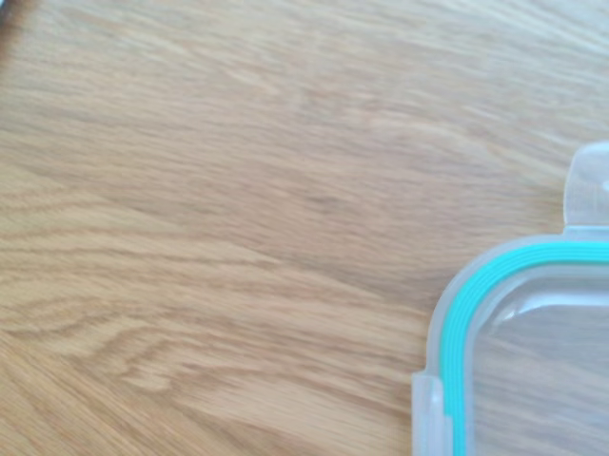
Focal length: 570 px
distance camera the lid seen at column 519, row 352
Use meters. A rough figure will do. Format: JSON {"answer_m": 0.16}
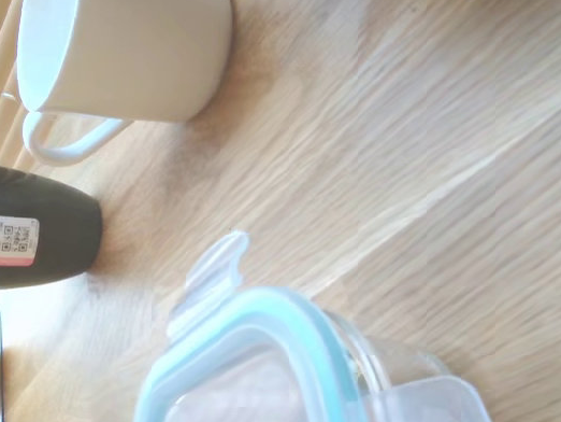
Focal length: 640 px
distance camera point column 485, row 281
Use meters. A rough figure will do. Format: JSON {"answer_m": 0.20}
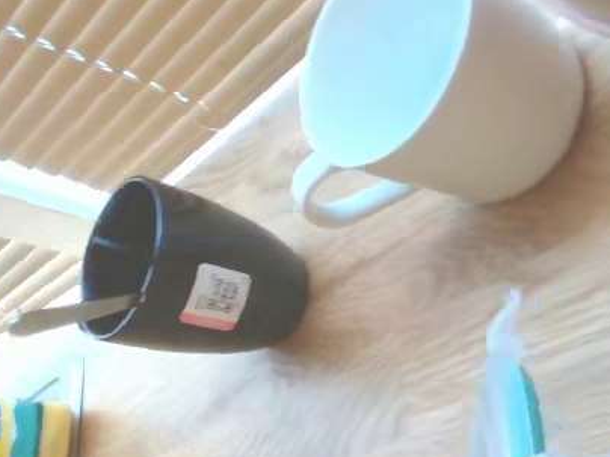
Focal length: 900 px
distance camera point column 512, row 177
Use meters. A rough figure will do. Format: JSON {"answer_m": 0.37}
